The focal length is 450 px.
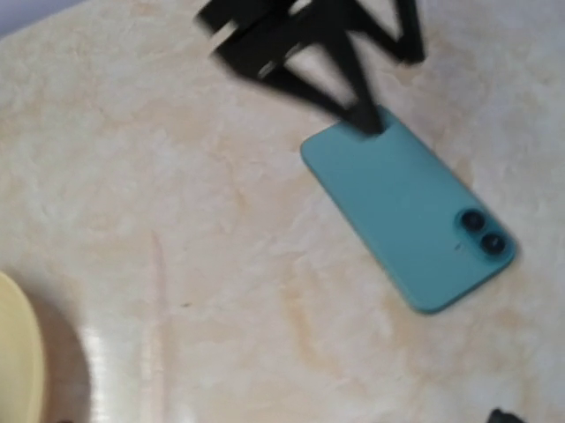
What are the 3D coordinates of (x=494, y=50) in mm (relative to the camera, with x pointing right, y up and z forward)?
(177, 132, 335)

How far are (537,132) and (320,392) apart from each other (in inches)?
8.84

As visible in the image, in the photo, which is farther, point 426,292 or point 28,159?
point 28,159

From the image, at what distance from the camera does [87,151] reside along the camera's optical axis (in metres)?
0.362

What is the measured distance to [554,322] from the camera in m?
0.215

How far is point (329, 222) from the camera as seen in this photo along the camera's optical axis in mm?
277

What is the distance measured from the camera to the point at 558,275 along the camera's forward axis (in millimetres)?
228

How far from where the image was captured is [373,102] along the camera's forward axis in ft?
0.674

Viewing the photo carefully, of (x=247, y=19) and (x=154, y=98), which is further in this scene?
(x=154, y=98)

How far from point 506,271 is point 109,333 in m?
0.238

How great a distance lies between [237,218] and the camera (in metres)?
0.292

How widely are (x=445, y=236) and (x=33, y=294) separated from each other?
27.4cm

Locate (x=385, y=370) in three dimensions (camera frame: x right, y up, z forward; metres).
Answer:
(0.055, -0.082, 0.221)

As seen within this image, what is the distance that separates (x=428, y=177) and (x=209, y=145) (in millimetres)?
160

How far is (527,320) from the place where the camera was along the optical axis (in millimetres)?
219

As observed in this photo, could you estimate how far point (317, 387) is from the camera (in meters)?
0.223

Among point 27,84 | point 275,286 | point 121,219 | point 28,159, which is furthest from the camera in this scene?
point 27,84

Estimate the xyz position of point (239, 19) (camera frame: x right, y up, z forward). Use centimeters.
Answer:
(-1.7, 8.7, 19.3)

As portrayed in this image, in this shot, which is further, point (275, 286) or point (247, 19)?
point (275, 286)

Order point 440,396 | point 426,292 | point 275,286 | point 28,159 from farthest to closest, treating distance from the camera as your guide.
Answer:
1. point 28,159
2. point 275,286
3. point 426,292
4. point 440,396

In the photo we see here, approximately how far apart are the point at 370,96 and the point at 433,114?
0.423ft

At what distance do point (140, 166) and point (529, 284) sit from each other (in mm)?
278

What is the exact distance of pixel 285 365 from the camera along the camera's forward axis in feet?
0.763
